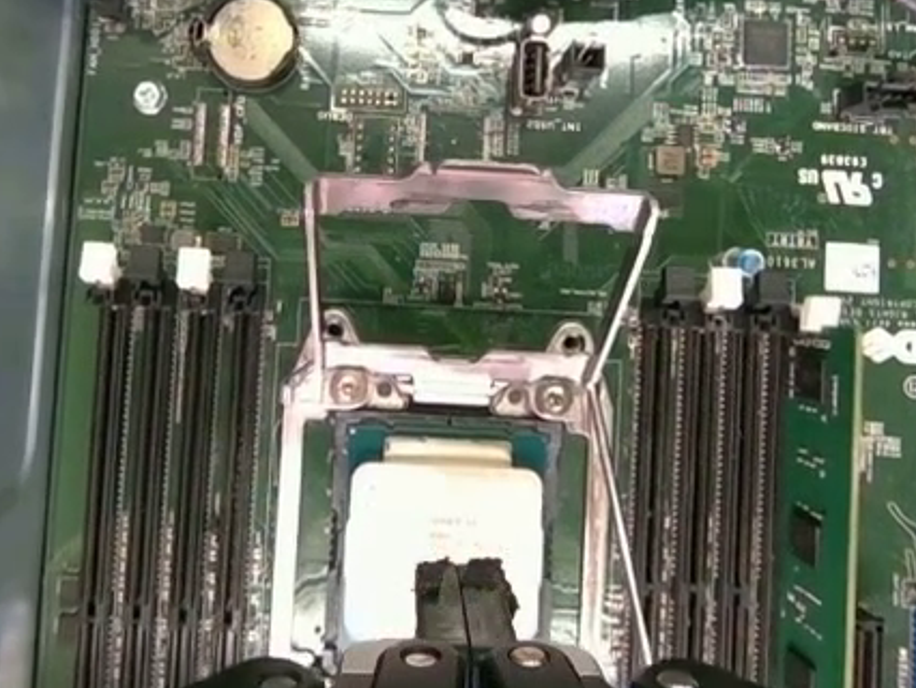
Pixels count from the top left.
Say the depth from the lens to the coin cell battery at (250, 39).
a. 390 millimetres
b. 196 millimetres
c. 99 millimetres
b.
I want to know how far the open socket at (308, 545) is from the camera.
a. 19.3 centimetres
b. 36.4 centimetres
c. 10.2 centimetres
a.
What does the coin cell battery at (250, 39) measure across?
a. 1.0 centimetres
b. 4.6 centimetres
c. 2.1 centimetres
c.
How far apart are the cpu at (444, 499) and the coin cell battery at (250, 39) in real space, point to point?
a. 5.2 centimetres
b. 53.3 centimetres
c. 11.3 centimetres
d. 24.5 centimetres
c.
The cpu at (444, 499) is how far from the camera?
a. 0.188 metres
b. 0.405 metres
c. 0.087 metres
a.
